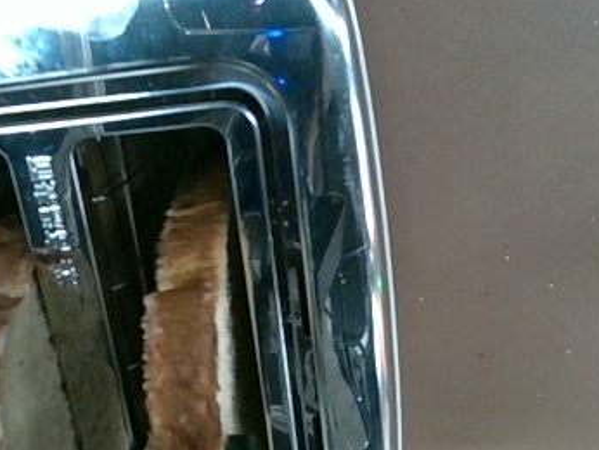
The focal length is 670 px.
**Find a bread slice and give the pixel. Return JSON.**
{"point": [191, 371]}

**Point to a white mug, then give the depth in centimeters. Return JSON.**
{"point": null, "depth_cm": null}

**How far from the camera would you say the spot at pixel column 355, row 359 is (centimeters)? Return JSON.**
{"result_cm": 16.5}

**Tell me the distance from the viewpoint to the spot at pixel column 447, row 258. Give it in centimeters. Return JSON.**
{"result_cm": 34.9}

